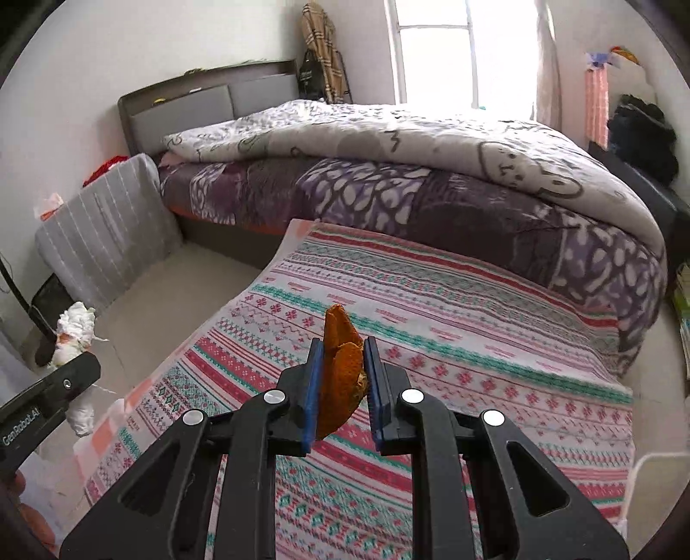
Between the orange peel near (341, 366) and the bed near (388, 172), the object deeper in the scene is the bed.
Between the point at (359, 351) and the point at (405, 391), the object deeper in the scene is the point at (359, 351).
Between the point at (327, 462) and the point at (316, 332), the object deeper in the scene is the point at (316, 332).
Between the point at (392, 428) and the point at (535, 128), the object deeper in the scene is the point at (535, 128).
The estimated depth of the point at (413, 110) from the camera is 114.1 cm.
